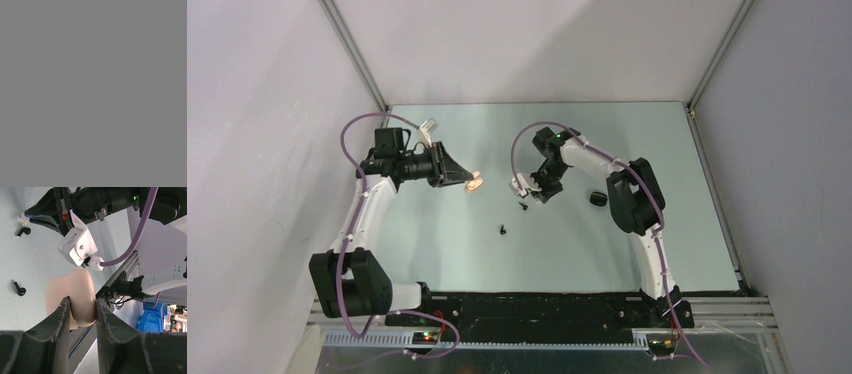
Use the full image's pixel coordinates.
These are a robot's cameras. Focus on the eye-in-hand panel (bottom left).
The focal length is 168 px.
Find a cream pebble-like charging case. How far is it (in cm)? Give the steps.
Location: (83, 292)
Edge pixels: (68, 274), (73, 329)
Apparent size = √((73 - 68)² + (329 - 274)²) = 55 px
True size ≈ 4.8 cm
Distance from the camera = focal length · true size / apparent size = 168 · 4.8 / 55 = 14.7 cm
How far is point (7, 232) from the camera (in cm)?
31.4
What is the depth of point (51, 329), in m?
0.080
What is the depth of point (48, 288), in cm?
16.1
